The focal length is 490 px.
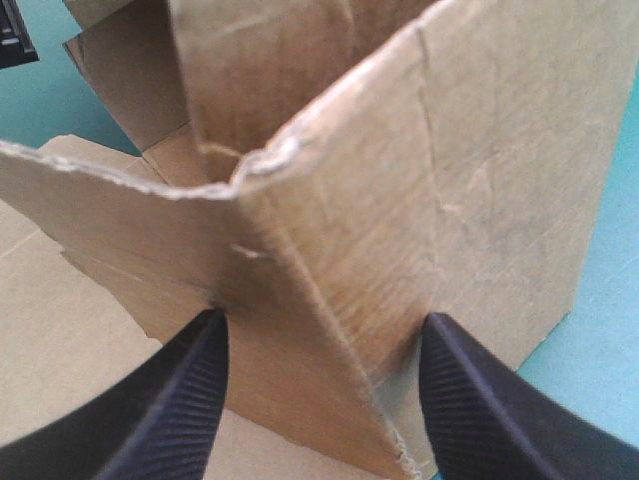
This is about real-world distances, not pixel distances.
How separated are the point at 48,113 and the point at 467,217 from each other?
1.402ft

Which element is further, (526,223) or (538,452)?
(526,223)

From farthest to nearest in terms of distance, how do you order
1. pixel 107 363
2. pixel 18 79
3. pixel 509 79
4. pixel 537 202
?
pixel 18 79, pixel 107 363, pixel 537 202, pixel 509 79

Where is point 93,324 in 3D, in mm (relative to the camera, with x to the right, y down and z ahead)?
(-130, 62, 287)

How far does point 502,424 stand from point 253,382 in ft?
0.326

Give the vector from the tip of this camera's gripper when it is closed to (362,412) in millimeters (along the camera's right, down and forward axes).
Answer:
(10, 18, 6)

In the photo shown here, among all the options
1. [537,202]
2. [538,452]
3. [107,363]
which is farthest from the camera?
[107,363]

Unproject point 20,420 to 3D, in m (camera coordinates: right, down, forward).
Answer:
(-0.158, 0.108, 0.263)

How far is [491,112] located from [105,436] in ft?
0.284

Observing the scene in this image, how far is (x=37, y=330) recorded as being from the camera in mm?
295

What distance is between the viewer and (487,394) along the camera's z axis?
0.272 feet

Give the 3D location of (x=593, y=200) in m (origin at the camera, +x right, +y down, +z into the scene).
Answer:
(0.091, -0.005, 0.165)

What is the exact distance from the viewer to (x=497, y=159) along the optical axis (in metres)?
0.109

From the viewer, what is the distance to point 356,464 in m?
0.196

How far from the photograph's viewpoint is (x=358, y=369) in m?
0.110

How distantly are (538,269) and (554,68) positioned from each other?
0.080 meters

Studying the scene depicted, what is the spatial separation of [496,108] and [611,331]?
0.521 feet

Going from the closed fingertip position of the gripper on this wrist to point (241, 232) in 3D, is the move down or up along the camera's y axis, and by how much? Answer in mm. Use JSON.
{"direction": "up", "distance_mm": 30}

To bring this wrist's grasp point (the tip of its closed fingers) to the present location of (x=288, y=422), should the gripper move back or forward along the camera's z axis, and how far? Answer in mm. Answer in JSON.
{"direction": "forward", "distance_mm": 64}

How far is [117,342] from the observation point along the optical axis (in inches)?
10.82

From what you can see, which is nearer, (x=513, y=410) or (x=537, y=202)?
(x=513, y=410)

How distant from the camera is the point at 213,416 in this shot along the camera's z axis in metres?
0.108

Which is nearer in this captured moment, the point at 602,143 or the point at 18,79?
the point at 602,143

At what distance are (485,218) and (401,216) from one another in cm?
3.4

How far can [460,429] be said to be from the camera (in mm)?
93

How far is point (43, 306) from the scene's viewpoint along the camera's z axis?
30.5 cm

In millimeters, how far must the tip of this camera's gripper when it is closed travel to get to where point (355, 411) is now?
23
